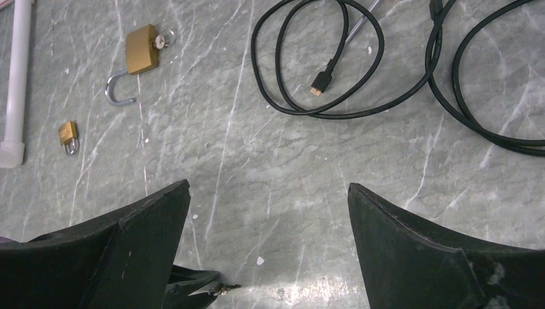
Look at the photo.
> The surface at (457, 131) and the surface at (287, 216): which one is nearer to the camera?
The surface at (457, 131).
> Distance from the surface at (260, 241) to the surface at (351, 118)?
6.8 in.
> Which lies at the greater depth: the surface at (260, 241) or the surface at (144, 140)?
The surface at (144, 140).
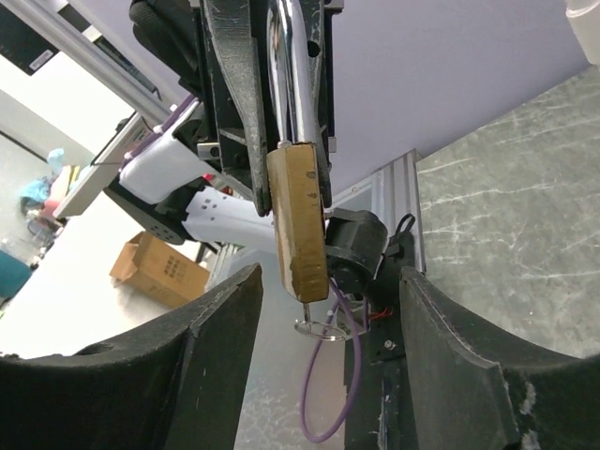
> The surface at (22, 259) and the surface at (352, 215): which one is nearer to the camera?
The surface at (352, 215).
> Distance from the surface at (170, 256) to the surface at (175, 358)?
113.8 in.
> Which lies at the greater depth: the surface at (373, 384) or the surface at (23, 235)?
The surface at (23, 235).
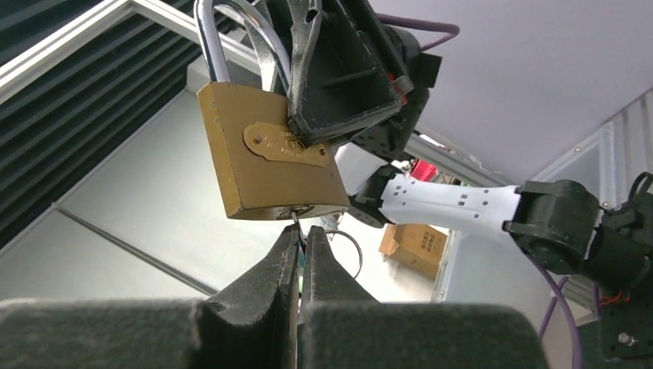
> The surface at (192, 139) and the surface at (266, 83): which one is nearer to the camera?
The surface at (266, 83).
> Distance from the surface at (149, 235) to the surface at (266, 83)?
123.7 in.
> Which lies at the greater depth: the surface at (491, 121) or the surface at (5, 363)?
The surface at (491, 121).
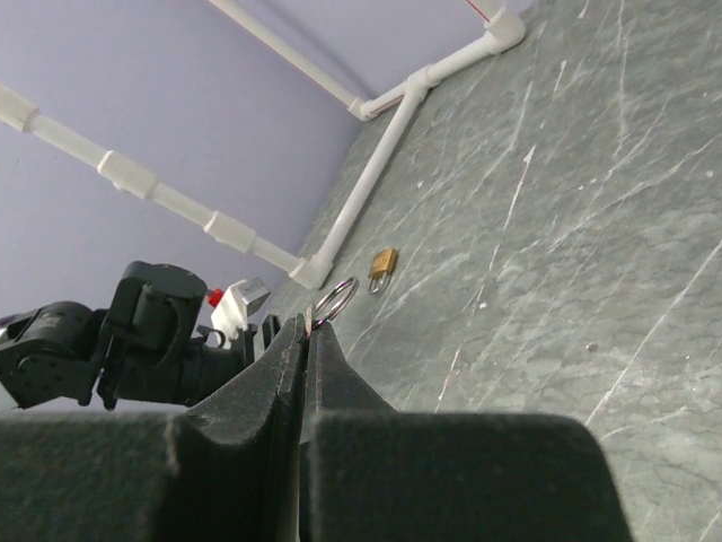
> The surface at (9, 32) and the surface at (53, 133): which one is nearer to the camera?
The surface at (53, 133).
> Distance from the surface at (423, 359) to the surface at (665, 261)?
8.1 in.
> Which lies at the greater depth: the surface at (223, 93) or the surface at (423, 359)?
The surface at (223, 93).
